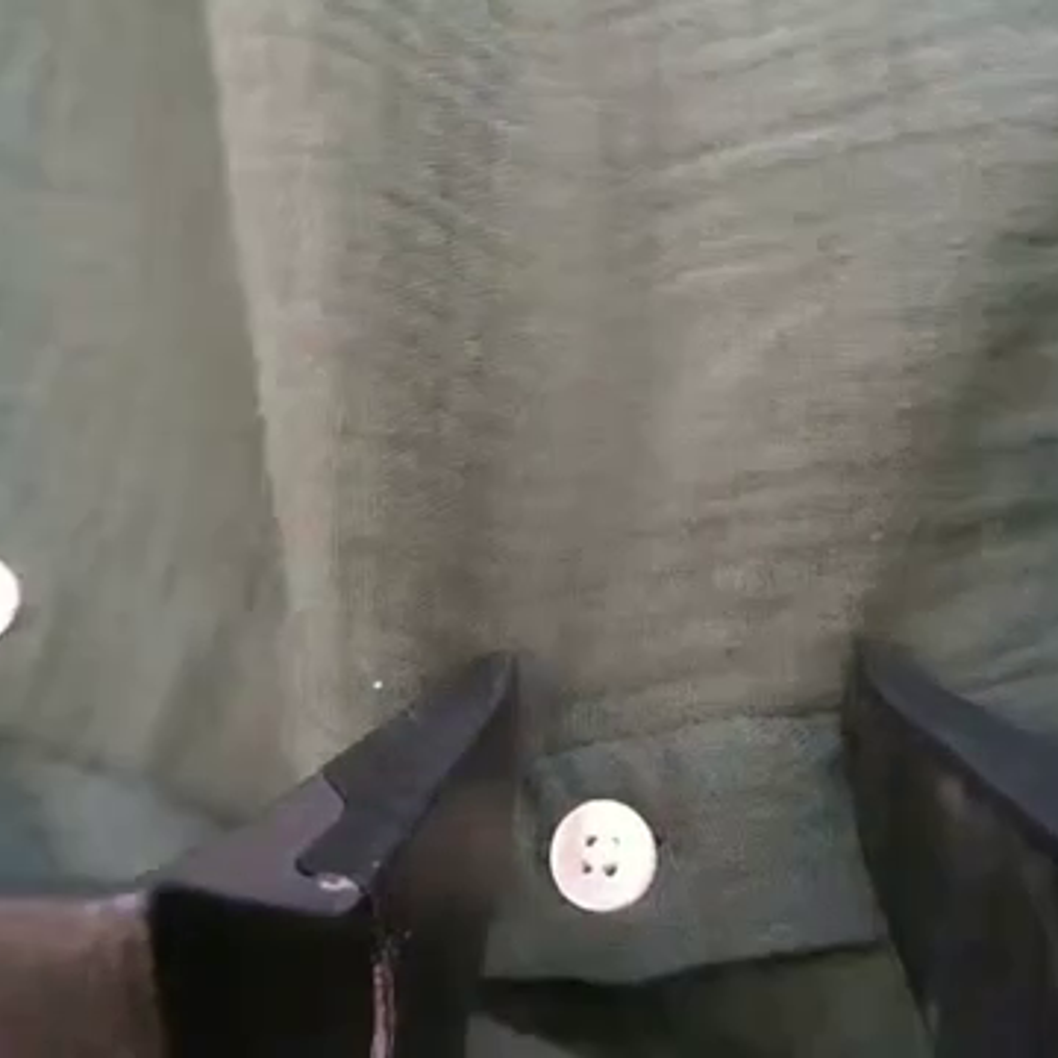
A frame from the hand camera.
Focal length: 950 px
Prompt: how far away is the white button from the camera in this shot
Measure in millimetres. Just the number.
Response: 98

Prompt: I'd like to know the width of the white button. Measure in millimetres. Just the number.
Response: 11

